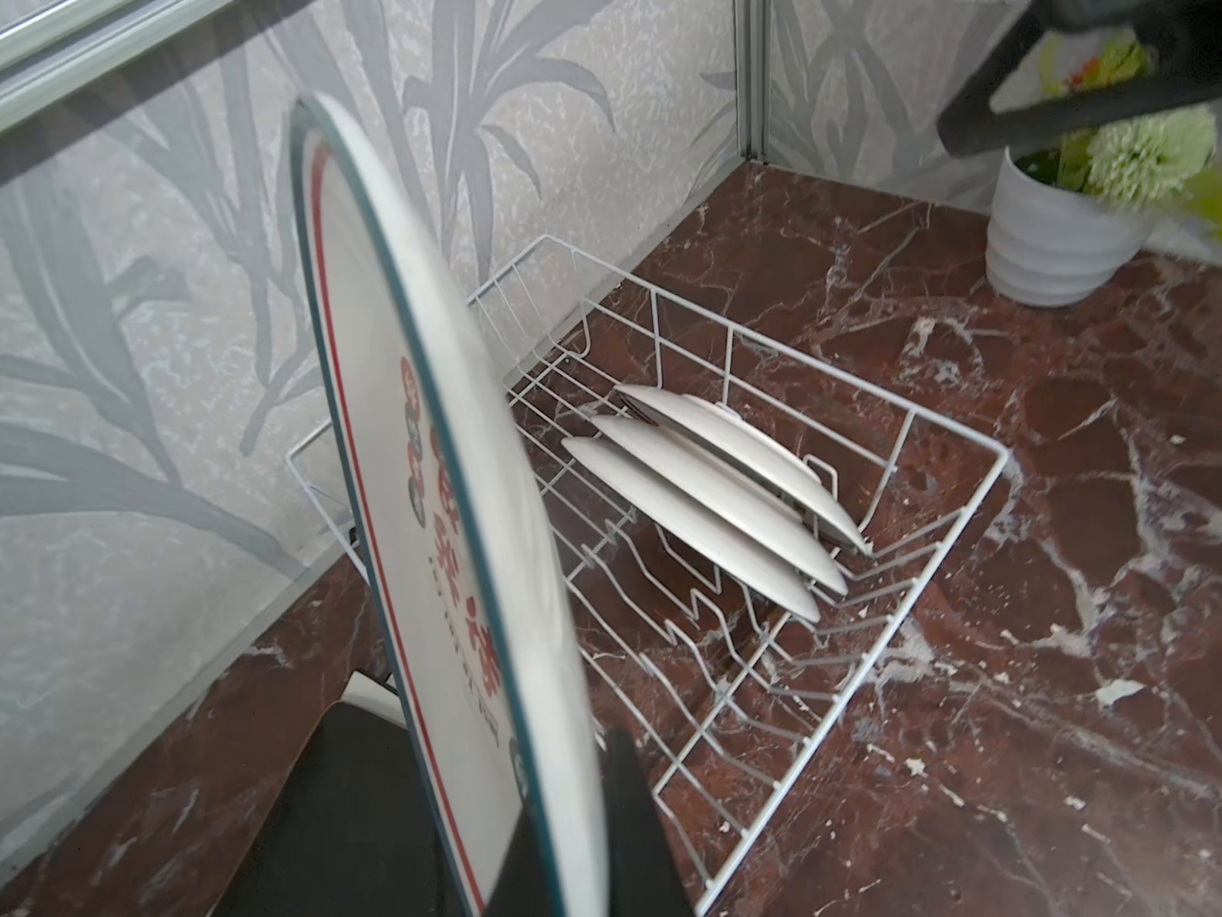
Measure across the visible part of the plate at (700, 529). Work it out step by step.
Physical span: about 16.9 cm
Edges: (568, 437), (817, 608)
Apparent span = sqrt((817 - 568)^2 + (608 - 437)^2) = 302 px
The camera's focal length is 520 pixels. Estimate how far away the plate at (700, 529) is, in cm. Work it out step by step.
Depth = focal length * physical span / apparent span = 520 * 16.9 / 302 = 29.1 cm
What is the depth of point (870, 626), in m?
0.38
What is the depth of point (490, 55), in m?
0.48
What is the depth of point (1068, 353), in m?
0.46
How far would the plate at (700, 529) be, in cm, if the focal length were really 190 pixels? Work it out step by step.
Depth = focal length * physical span / apparent span = 190 * 16.9 / 302 = 10.6 cm
